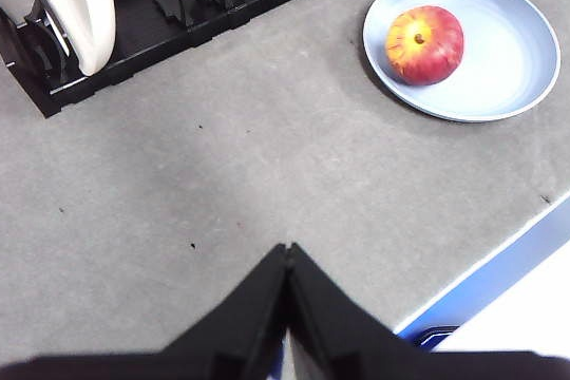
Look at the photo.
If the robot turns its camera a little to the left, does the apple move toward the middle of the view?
no
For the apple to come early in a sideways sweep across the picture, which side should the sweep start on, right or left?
right
